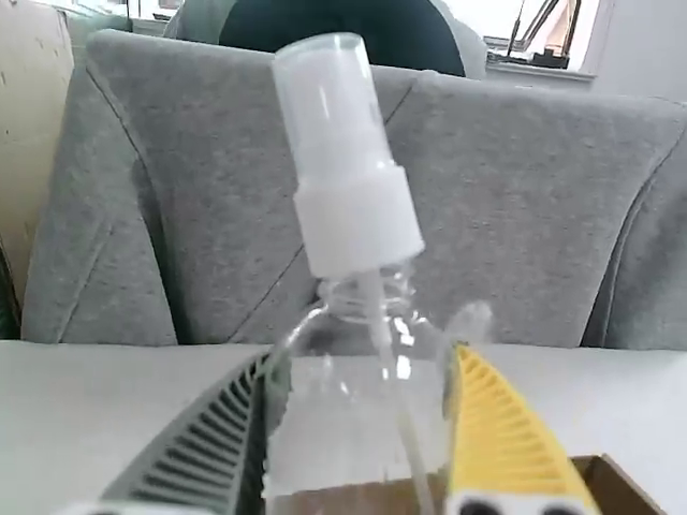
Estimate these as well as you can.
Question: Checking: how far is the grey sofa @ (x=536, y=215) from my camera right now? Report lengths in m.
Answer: 0.322 m

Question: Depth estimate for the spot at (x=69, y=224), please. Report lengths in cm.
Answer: 29.6 cm

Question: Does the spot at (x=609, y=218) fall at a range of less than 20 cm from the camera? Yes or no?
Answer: No

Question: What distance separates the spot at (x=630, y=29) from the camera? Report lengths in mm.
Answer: 1866 mm

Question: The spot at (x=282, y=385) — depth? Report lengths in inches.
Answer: 4.1 in

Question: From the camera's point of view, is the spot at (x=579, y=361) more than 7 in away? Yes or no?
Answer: Yes

